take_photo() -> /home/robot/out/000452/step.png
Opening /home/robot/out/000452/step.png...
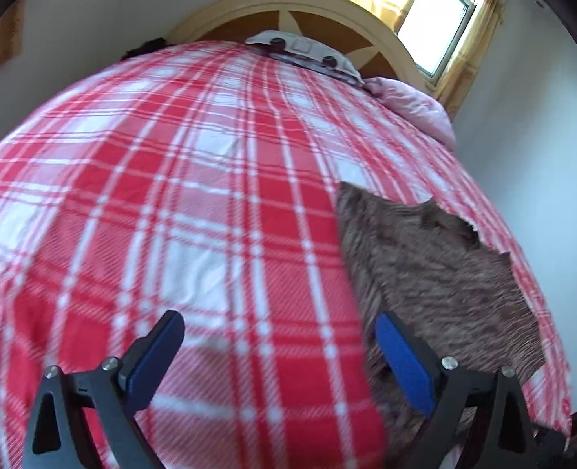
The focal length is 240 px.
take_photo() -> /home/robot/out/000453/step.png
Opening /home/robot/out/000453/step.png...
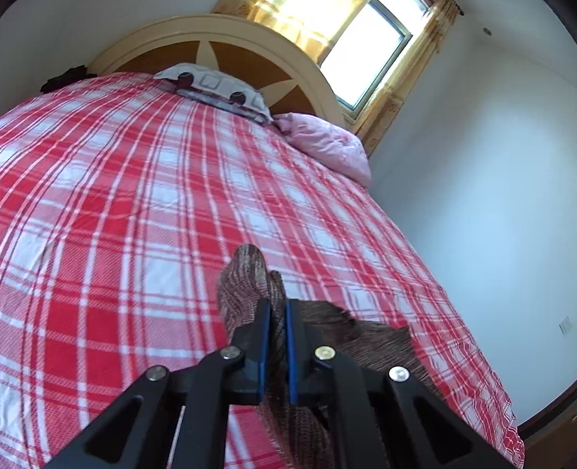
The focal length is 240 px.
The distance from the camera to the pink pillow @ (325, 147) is 1.185 m.
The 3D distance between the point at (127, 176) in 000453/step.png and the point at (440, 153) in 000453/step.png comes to 2.239 m.
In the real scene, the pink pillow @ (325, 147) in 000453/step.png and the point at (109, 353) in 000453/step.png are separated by 1.228 m, point to point.
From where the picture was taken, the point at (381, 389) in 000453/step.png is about 0.063 m away.
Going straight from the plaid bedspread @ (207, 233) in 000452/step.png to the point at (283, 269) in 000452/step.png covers 0.060 m.
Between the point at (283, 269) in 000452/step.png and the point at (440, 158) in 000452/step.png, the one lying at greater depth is the point at (440, 158) in 000452/step.png.
